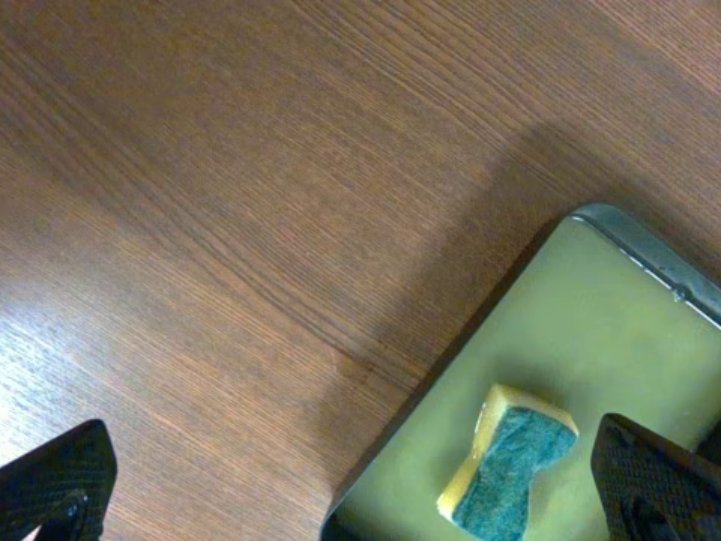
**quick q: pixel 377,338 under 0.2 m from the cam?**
No

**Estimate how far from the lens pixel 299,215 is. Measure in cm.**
31.1 cm

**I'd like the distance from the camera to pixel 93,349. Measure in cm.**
32.1 cm

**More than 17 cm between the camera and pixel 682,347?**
Yes

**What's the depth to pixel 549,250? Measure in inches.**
12.1 in

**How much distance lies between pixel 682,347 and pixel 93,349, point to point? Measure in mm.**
387 mm

